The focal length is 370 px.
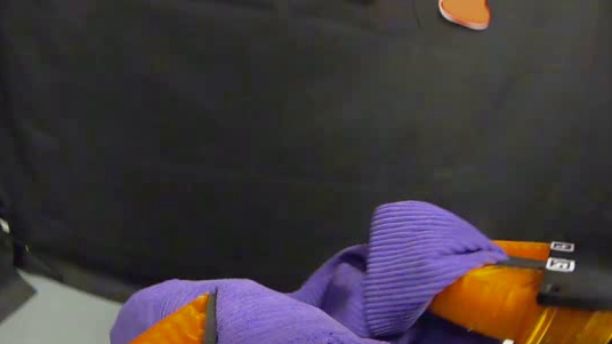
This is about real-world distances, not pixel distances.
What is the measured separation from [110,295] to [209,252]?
367 millimetres

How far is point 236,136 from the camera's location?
68.1 cm

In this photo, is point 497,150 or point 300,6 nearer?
point 300,6

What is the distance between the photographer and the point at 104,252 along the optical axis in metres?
0.795

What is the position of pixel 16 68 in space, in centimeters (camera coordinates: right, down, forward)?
(-58.8, -22.9, 54.7)

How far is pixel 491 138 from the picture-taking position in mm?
793

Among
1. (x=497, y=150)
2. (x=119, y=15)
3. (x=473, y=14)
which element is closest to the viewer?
(x=119, y=15)

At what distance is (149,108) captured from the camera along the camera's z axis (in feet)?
2.055

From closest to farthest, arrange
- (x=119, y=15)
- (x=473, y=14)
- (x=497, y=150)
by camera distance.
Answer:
1. (x=119, y=15)
2. (x=473, y=14)
3. (x=497, y=150)

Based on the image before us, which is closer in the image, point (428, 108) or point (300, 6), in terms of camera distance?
point (300, 6)

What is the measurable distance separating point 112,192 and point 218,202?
235 millimetres

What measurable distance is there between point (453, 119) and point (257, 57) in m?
0.445

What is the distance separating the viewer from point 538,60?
0.682 m

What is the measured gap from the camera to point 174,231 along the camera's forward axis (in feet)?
2.539

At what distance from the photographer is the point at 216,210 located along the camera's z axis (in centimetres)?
75.9

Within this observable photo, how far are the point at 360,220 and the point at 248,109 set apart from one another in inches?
15.14

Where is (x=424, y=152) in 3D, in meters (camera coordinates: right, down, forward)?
(0.261, -0.041, 0.772)

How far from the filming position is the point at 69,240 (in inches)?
30.46

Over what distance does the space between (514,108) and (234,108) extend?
0.632 meters

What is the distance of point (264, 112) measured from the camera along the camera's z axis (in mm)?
666

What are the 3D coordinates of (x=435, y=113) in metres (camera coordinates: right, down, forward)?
(0.278, -0.129, 0.731)

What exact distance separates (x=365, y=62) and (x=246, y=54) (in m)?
0.226

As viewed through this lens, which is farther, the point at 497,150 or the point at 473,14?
the point at 497,150
